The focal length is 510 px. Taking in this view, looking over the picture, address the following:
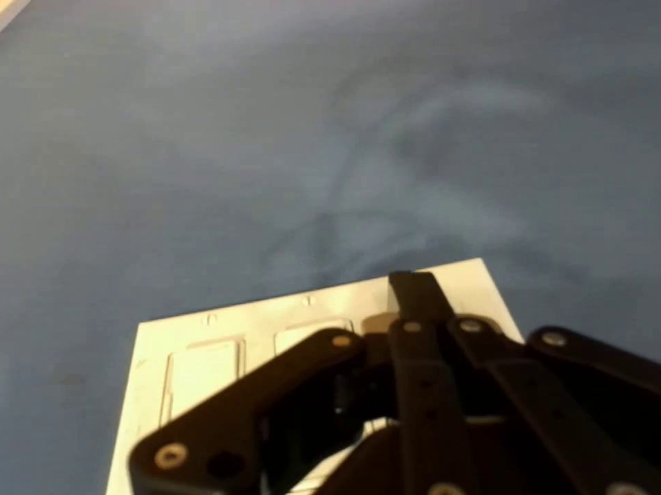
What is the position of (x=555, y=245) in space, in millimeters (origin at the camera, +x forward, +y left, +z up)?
(241, -106, 1)

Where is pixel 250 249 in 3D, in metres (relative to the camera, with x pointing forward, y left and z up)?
(0.263, 0.042, -0.001)

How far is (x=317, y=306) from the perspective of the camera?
0.224 metres

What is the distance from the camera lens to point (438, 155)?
0.298 metres

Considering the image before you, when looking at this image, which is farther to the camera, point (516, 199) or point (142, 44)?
point (142, 44)

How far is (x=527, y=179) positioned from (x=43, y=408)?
0.855 ft

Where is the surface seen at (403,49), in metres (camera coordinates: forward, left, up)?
(0.408, -0.059, 0.159)

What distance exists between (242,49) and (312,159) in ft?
0.705

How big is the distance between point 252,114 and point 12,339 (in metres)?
0.215

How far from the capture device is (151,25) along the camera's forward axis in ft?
1.898

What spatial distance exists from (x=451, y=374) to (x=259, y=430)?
0.039 meters

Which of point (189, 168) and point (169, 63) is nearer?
point (189, 168)

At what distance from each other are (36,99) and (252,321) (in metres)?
0.392

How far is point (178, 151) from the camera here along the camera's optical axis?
34.9cm

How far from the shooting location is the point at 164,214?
0.298m

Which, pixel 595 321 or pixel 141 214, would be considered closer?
pixel 595 321

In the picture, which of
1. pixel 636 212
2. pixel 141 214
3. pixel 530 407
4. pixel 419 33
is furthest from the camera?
pixel 419 33

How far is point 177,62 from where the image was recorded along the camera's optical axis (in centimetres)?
47.6

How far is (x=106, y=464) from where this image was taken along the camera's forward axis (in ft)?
0.658

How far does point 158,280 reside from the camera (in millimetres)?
258

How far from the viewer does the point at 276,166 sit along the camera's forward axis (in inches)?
12.40

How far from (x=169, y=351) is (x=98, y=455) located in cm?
4.9

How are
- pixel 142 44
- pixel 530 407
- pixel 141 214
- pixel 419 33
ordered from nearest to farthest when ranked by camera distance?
1. pixel 530 407
2. pixel 141 214
3. pixel 419 33
4. pixel 142 44
